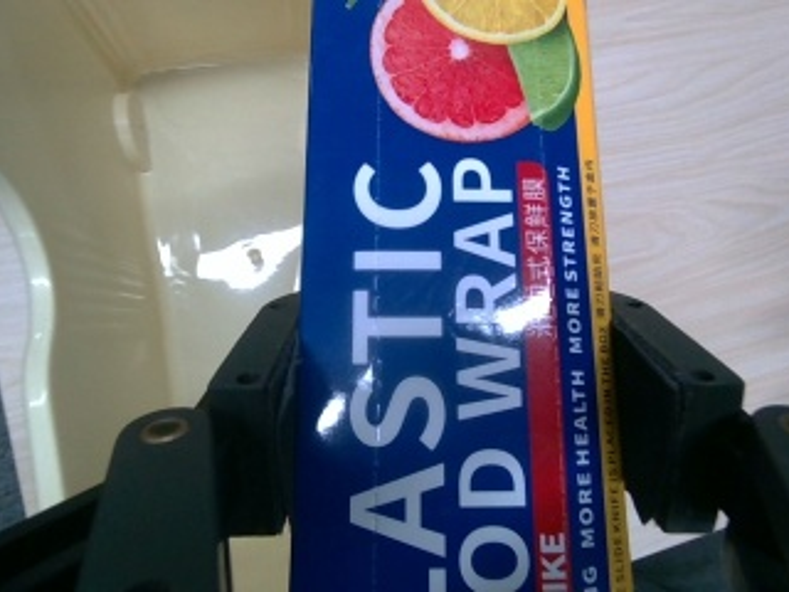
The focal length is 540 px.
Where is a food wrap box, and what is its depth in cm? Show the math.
Position in the image: (459, 489)
Edges: (304, 296), (607, 296)
Size in the image = 607 - 304 = 303 px
Physical size ~ 5.0 cm
Depth = focal length * physical size / size in the image = 540 * 5.0 / 303 = 8.9 cm
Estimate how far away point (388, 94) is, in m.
0.10
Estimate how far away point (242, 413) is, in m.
0.07
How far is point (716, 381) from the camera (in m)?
0.07
